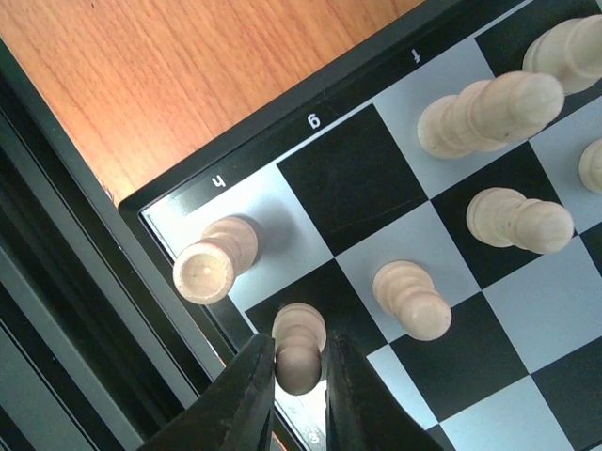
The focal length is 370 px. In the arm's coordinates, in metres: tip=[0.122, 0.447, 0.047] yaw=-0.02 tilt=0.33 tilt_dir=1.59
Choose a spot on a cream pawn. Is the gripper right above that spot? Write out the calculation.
Cream pawn: at (299, 343)
Where the gripper would land: (305, 355)
Offset right in the picture: about -0.001 m
Offset up in the picture: about 0.004 m
Picture right, in the arm's axes = (cos(yaw), sin(yaw)) = (cos(-0.02), sin(-0.02)) = (1.000, -0.020)
Picture up, in the arm's axes = (-sin(yaw), cos(yaw)) = (0.020, 1.000)
Move = offset right * picture right + offset up * picture up = -0.001 * (1.000, -0.020) + 0.004 * (0.020, 1.000) = (-0.001, 0.004) m
New position = tip + move = (0.122, 0.447) + (-0.001, 0.004) = (0.121, 0.451) m
Length of the move = sqrt((-0.001)^2 + 0.004^2) = 0.004 m
Lined up (within 0.02 m)? 0.004 < 0.02, so yes
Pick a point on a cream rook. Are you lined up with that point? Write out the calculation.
Cream rook: at (214, 258)
Where the gripper would land: (305, 355)
Offset right in the picture: about -0.019 m
Offset up in the picture: about 0.029 m
Picture right, in the arm's axes = (cos(yaw), sin(yaw)) = (cos(-0.02), sin(-0.02)) = (1.000, -0.020)
Picture up, in the arm's axes = (-sin(yaw), cos(yaw)) = (0.020, 1.000)
Move = offset right * picture right + offset up * picture up = -0.019 * (1.000, -0.020) + 0.029 * (0.020, 1.000) = (-0.018, 0.029) m
New position = tip + move = (0.122, 0.447) + (-0.018, 0.029) = (0.104, 0.476) m
Length of the move = sqrt((-0.018)^2 + 0.029^2) = 0.034 m
Lined up (within 0.02 m)? 0.034 >= 0.02, so no
